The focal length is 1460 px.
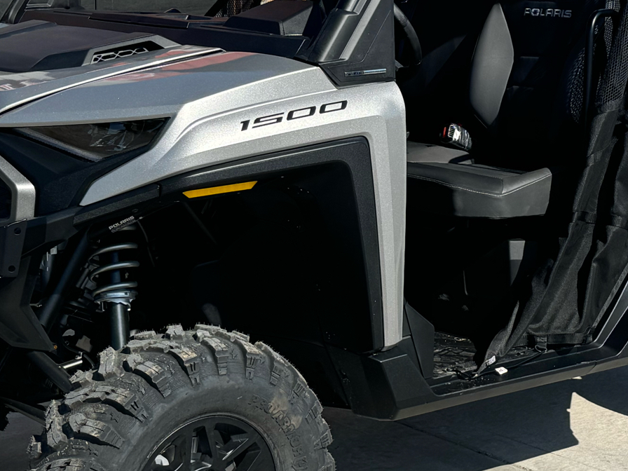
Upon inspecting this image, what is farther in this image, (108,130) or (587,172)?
(587,172)

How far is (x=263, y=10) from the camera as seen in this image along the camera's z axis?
13.4 feet

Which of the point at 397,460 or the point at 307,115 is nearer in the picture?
the point at 307,115

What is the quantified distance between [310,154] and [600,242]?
118 centimetres

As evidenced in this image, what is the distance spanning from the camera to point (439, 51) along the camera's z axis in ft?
16.5

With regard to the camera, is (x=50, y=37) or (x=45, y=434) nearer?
(x=45, y=434)

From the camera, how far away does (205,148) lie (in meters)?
3.49

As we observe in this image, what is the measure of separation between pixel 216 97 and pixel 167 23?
0.80 meters

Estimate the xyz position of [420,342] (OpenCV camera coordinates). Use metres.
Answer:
(0.30, 0.30, 4.11)

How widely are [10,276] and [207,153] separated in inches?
21.3

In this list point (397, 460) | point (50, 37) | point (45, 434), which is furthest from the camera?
point (397, 460)

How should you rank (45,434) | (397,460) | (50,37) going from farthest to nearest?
1. (397,460)
2. (50,37)
3. (45,434)

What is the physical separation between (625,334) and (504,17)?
1146mm

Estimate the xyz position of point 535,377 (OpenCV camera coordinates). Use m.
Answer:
(0.65, 0.42, 4.31)

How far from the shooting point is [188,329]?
397 centimetres

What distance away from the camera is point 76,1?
4.81m

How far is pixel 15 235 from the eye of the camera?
134 inches

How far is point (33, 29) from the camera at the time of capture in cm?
428

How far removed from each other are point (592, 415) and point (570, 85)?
143 cm

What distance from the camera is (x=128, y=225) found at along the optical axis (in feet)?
12.6

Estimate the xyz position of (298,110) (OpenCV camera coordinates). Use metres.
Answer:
(-0.04, -0.31, 3.64)

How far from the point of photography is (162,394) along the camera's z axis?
347 centimetres

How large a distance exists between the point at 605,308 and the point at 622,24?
0.87 metres
